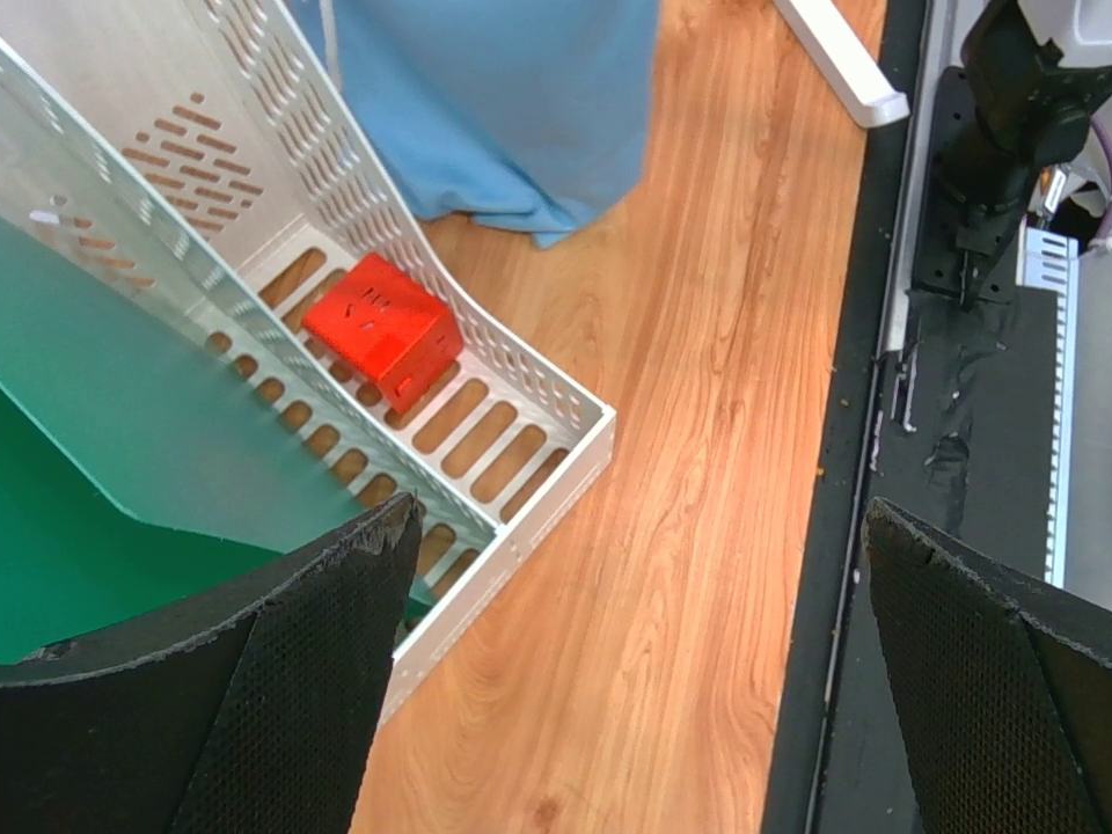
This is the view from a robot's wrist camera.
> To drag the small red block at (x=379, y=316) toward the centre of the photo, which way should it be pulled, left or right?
Right.
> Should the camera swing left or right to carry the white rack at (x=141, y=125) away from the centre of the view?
Right.
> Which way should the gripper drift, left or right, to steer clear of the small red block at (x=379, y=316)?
Right.
